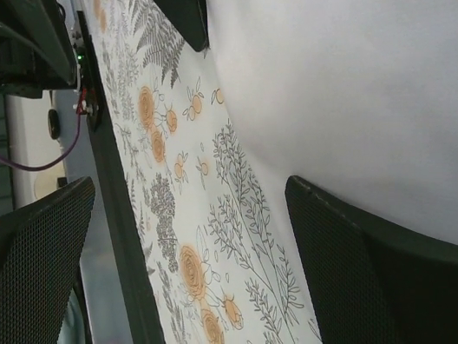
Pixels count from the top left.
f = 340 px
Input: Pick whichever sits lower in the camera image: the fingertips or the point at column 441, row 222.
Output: The point at column 441, row 222.
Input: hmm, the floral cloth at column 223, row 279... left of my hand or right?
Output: Right.
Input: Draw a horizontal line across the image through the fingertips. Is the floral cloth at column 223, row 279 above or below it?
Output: Below.
